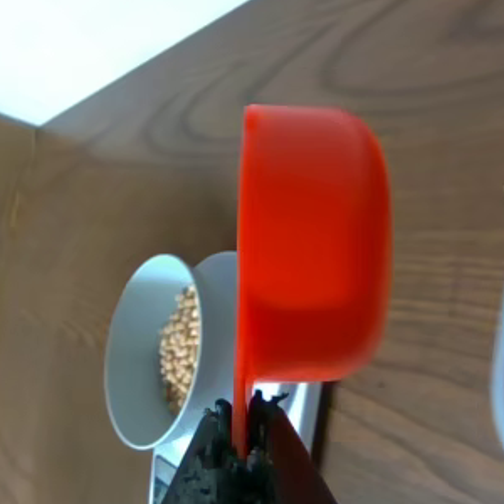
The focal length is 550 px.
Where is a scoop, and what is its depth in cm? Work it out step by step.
Pixel: (313, 210)
Edges: (238, 280), (388, 285)
Apparent size = √((388 - 238)² + (285 - 280)²) = 150 px
Real size ≈ 2.8 cm
Distance from the camera = focal length · real size / apparent size = 550 · 2.8 / 150 = 10.3 cm
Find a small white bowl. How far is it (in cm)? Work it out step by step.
Pixel: (145, 422)
Edges: (170, 256), (170, 439)
Apparent size = 439 - 256 = 183 px
Real size ≈ 11.2 cm
Distance from the camera = focal length · real size / apparent size = 550 · 11.2 / 183 = 33.7 cm
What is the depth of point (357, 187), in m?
0.098
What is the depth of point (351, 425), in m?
0.305
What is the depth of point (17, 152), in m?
1.038
